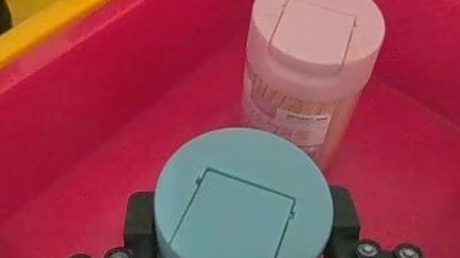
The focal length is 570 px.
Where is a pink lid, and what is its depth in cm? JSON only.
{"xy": [315, 48], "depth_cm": 20.0}
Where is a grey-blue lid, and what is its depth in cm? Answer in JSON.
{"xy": [242, 206], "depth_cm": 15.1}
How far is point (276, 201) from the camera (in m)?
0.15
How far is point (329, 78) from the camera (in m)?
0.20
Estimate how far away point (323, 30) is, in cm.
20.5
